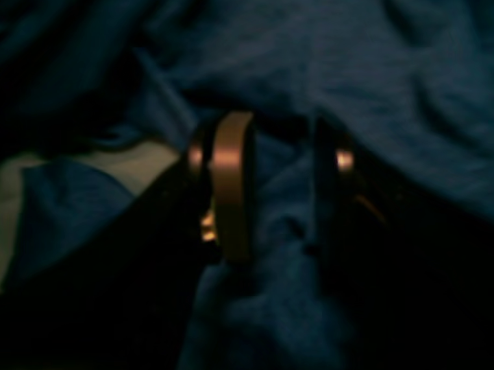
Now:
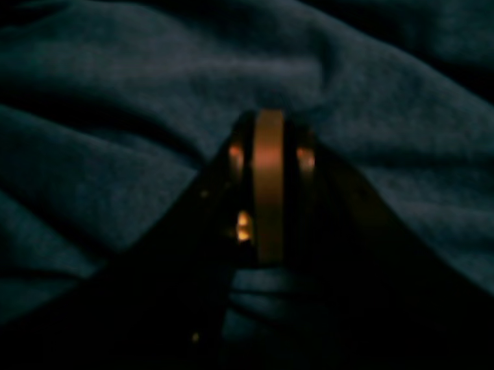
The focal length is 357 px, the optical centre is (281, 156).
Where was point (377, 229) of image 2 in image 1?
on the gripper
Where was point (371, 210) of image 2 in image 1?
on the gripper
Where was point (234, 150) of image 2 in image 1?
on the gripper
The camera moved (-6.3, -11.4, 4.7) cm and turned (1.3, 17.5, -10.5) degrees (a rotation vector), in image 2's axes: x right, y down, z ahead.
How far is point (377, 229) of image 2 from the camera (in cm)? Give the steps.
Same point in image 1: it moves with the camera, so can't triangulate
Depth ≈ 6.5 cm
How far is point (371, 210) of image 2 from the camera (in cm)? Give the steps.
Same point in image 1: it moves with the camera, so can't triangulate
Depth ≈ 7.0 cm
